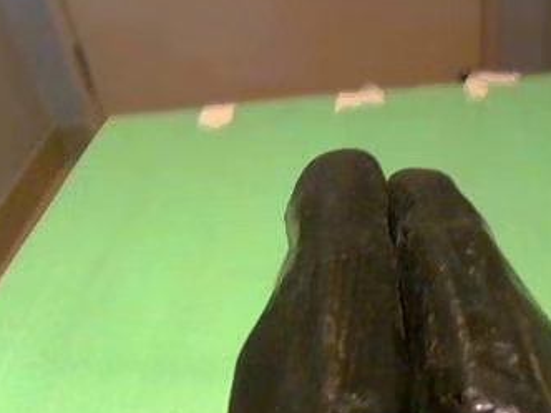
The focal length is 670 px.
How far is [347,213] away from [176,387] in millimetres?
315

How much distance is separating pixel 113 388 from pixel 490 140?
336mm

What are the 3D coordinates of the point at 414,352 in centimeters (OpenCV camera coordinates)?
(1.3, 1.4, 6.3)

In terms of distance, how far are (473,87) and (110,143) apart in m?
0.344

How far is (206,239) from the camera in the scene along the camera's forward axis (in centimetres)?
47.7

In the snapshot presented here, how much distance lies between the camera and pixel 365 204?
81 millimetres

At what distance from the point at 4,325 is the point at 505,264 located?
425mm

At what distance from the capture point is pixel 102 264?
0.476 m

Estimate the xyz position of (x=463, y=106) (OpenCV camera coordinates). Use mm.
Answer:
(167, -88, 576)

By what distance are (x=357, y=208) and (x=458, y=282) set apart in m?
0.019

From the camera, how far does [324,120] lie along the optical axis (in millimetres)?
597

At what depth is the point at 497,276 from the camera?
6.7 centimetres

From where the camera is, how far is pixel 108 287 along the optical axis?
17.80 inches

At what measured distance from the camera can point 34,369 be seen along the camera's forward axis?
40.4cm

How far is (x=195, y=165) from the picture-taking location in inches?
22.33

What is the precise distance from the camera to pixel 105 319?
427 mm

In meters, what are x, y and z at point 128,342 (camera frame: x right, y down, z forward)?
(-0.086, 0.080, 0.407)

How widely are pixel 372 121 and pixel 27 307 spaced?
311 mm
